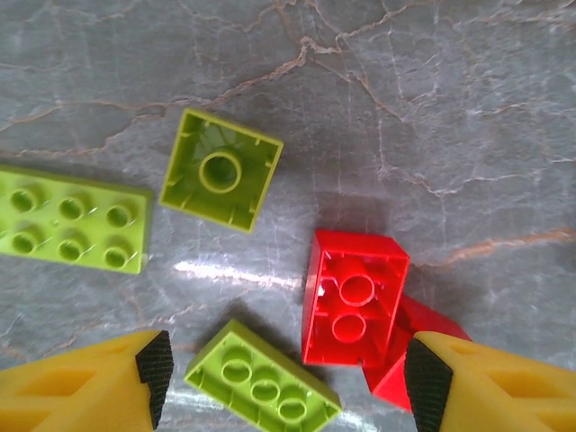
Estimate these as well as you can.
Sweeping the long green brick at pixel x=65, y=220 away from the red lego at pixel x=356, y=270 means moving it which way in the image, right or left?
Left

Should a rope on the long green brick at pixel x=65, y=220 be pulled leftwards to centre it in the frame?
No

